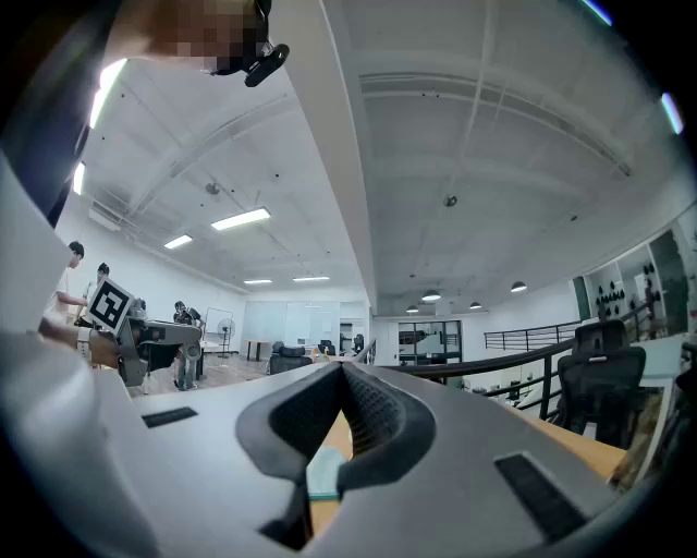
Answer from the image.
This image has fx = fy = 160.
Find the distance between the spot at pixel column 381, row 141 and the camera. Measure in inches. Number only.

71.5

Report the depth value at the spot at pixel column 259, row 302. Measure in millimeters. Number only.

6244

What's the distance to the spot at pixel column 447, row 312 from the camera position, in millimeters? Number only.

5678

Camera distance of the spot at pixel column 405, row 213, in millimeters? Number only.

3040

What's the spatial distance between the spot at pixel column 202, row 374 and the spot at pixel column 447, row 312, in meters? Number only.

7.832

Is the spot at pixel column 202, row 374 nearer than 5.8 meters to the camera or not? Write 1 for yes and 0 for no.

1

